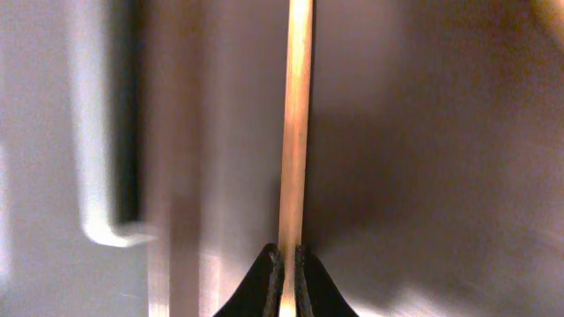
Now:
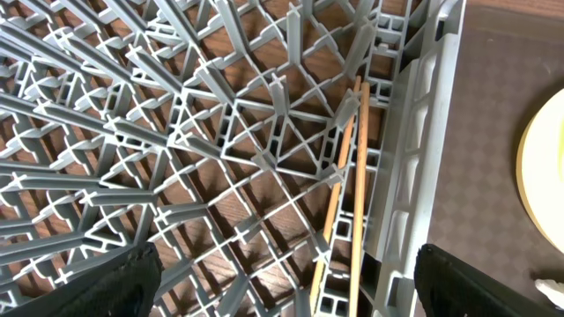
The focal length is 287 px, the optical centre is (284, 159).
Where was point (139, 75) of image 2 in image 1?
out of view
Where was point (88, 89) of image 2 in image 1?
out of view
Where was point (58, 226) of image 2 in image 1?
out of view
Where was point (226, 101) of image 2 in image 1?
out of view
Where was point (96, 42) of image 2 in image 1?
out of view
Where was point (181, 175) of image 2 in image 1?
out of view
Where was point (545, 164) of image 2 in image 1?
out of view
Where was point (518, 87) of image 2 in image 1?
out of view
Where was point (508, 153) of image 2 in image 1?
out of view
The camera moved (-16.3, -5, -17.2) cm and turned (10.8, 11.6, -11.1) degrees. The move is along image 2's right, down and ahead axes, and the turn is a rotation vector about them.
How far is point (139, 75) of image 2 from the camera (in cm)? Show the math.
In image 1: out of view, so can't triangulate
Depth by eye ~ 28.9 cm
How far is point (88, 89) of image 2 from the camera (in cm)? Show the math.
In image 1: out of view, so can't triangulate
Depth by eye ~ 28.5 cm
